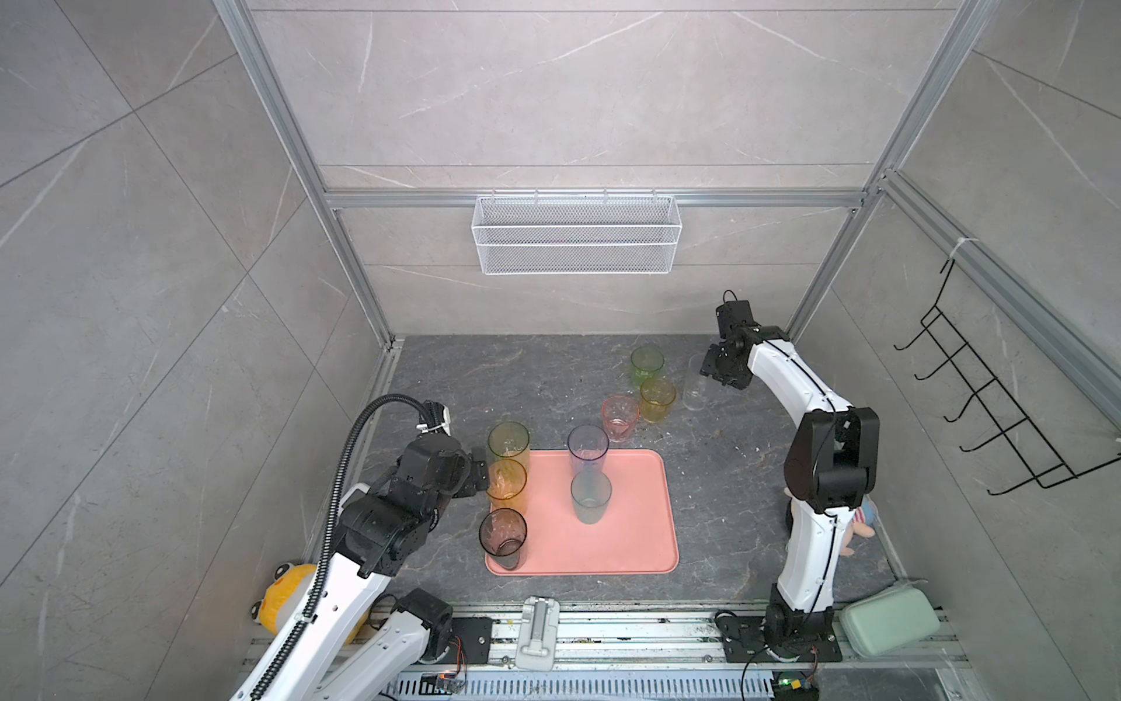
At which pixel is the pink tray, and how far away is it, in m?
(638, 533), 0.902 m
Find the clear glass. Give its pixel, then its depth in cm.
(695, 392), 101.7 cm
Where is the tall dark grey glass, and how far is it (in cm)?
(502, 538), 83.4 cm
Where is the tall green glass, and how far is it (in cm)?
(503, 439), 87.5 cm
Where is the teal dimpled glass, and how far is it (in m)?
(591, 491), 0.908 m
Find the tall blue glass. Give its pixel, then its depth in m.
(583, 440), 0.853 m
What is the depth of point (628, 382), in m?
1.133
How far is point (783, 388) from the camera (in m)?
0.637
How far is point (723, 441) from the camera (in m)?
1.017
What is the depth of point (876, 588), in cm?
80.5
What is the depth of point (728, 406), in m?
1.081
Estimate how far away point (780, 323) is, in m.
1.256
